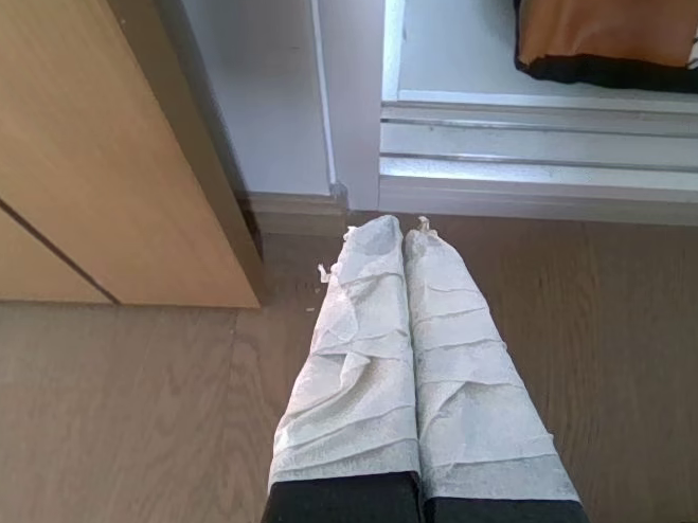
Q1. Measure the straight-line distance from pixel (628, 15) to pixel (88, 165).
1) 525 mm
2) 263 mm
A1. 1) 525 mm

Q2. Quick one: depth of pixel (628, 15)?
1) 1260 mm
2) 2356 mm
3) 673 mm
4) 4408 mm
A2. 3) 673 mm

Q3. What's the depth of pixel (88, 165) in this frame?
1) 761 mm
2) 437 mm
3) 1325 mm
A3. 2) 437 mm

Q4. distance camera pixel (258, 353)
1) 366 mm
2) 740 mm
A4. 2) 740 mm

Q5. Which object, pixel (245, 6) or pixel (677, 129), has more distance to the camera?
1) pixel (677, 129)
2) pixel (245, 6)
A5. 1) pixel (677, 129)

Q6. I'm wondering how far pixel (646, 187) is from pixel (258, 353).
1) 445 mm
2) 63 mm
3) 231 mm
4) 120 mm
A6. 1) 445 mm

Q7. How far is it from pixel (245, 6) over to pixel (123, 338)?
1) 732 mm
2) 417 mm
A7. 2) 417 mm

